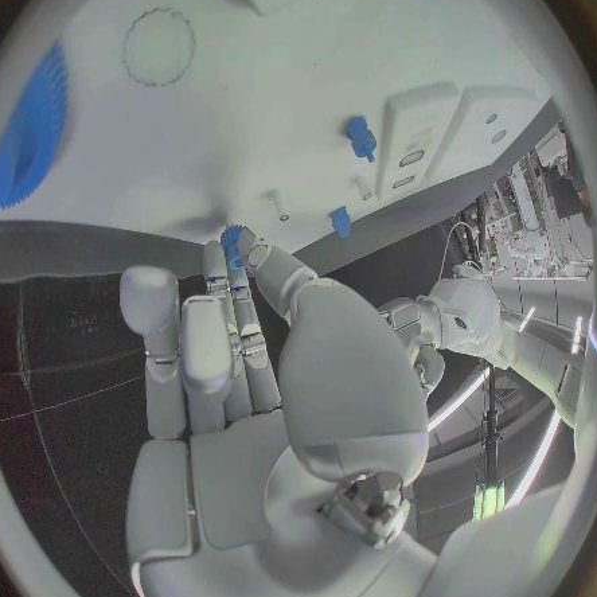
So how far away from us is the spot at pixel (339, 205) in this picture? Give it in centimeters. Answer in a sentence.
The spot at pixel (339, 205) lies at roughly 18.9 cm from the camera.
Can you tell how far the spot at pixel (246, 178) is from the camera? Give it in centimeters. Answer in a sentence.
From the viewpoint of this photo, the spot at pixel (246, 178) is 10.3 cm away.
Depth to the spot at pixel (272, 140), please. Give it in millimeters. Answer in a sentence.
Looking through the camera, the spot at pixel (272, 140) is about 84 mm away.
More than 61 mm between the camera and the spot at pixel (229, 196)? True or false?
true
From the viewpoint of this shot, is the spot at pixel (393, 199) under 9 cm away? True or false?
false
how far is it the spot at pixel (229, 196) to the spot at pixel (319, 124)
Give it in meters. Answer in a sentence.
In the real scene, the spot at pixel (229, 196) and the spot at pixel (319, 124) are separated by 0.069 m, point to point.
